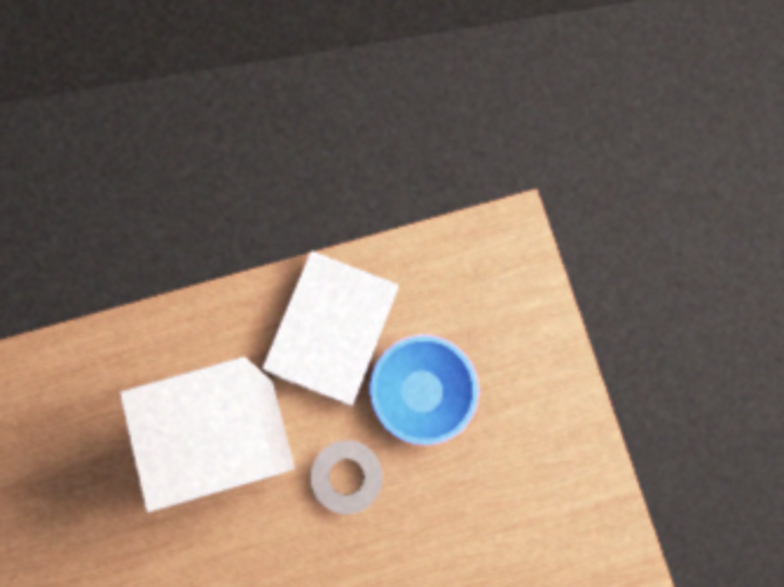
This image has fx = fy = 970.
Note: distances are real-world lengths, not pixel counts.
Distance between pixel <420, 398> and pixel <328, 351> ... 0.100 metres
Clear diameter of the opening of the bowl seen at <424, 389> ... 0.087 metres
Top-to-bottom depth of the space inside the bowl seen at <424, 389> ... 0.033 metres
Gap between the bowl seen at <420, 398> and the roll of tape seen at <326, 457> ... 0.029 metres
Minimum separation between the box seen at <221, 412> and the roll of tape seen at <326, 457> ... 0.016 metres
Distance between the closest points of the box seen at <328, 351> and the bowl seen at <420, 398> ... 0.008 metres
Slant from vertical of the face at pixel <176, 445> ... 90°
